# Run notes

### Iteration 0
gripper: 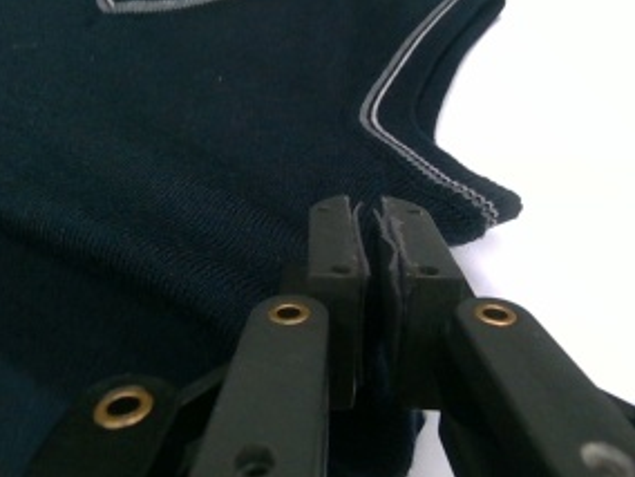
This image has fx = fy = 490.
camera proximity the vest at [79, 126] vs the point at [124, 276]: the point at [124, 276]
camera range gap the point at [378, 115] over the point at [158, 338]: 0.065 m
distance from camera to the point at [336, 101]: 0.214 m
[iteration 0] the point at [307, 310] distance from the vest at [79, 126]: 0.175 m

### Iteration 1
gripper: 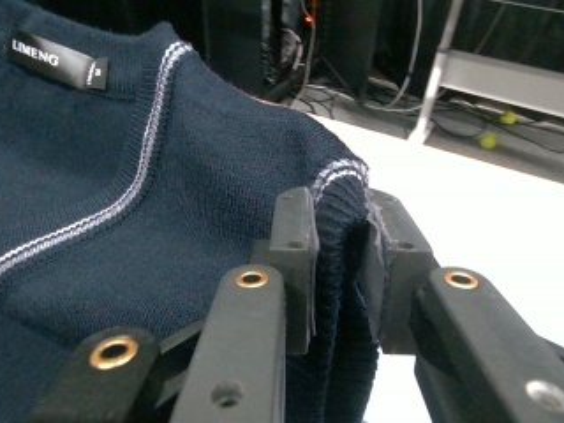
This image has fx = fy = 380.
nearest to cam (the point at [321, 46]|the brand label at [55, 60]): the brand label at [55, 60]
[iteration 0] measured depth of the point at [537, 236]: 0.177 m
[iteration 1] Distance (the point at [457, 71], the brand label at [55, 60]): 1.533 m
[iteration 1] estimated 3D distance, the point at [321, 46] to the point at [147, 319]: 1.933 m
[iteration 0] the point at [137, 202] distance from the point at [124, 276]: 0.032 m
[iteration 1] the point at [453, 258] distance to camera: 0.278 m
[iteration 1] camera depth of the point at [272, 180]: 0.147 m
